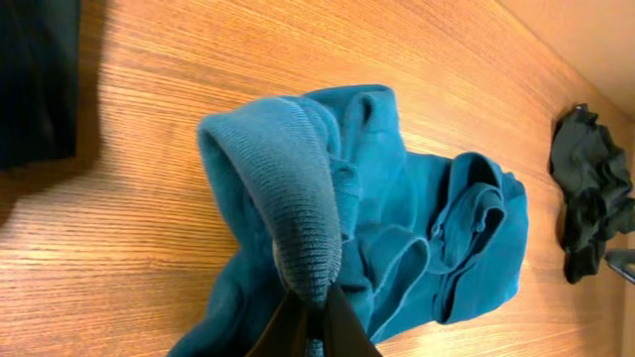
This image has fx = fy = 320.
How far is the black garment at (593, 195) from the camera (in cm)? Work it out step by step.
Real size ~ 28.8 cm
Endpoints: (581, 106), (602, 254)
Size in pixels = sqrt((602 - 581)**2 + (254 - 106)**2) = 149 px
Distance = focal length * real size / size in pixels = 320 * 28.8 / 149 = 61.9 cm
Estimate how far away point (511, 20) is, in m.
0.49
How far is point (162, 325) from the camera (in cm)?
22.3
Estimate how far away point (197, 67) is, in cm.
23.4
